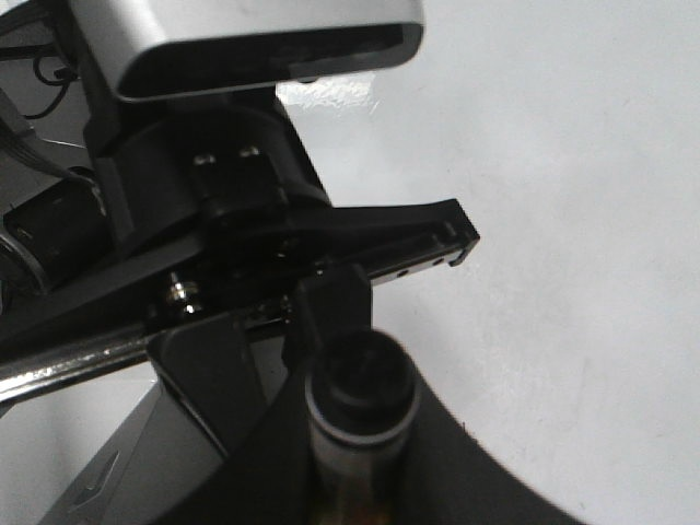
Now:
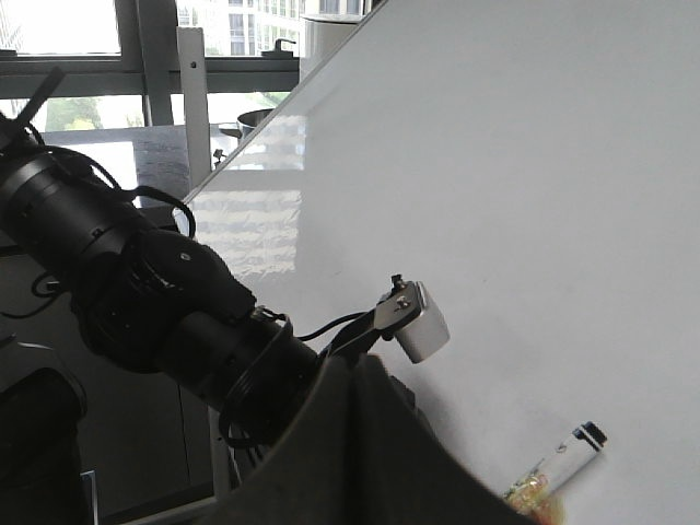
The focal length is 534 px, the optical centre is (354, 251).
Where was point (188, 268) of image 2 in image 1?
moved
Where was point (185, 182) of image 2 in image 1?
out of view
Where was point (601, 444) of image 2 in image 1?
out of view
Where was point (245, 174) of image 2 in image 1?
out of view
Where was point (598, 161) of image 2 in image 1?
out of view
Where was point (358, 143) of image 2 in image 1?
out of view
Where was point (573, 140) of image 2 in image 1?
out of view
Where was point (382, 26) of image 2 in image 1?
out of view
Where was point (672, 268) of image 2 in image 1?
out of view
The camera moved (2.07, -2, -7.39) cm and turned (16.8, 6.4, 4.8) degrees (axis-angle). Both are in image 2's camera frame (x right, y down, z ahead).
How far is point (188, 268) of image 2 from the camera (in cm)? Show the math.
Same point in image 1: it moved, so can't triangulate
Estimated depth ~ 28.0 cm
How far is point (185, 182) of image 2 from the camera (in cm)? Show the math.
Same point in image 1: out of view, so can't triangulate
Estimated depth ~ 104.0 cm
